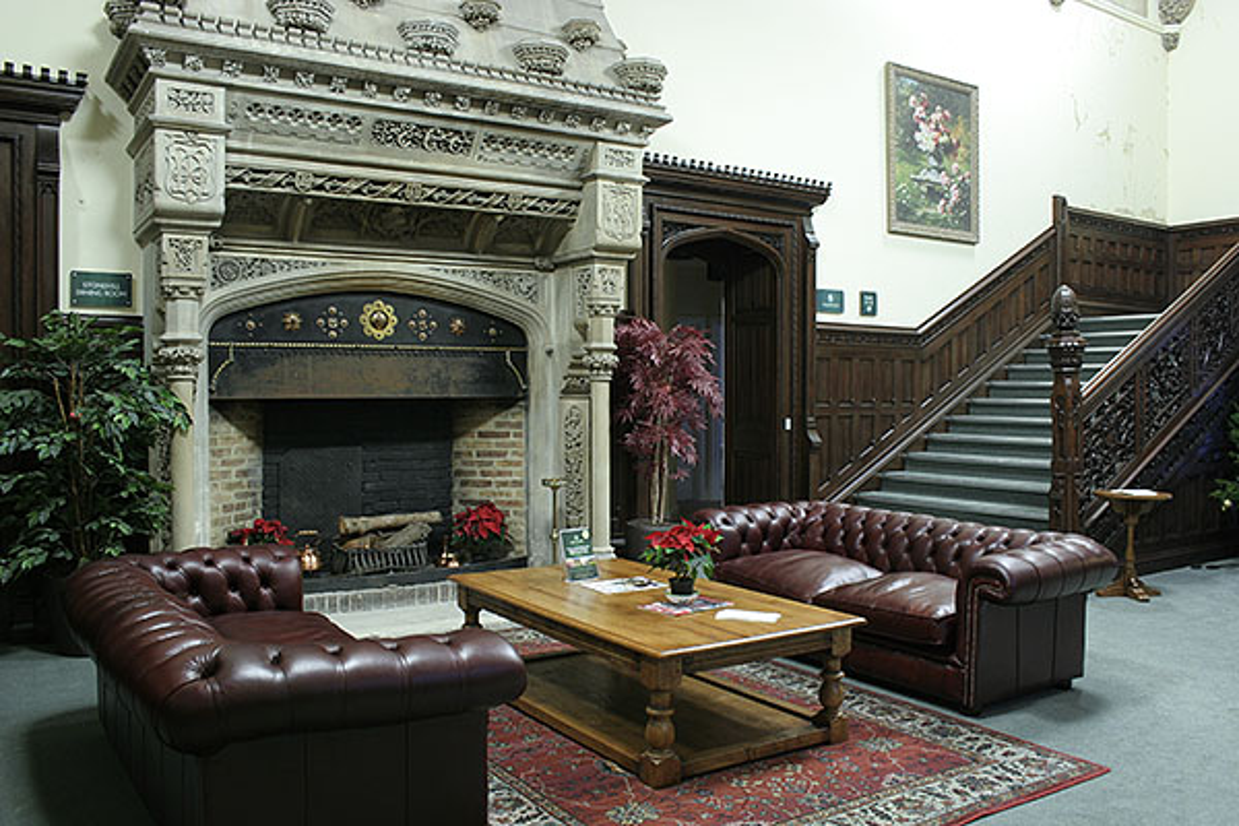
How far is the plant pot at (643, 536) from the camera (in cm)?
693.8
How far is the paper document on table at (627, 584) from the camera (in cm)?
477.3
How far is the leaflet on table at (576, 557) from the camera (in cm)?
492.6
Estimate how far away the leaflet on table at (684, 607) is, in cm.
430.5
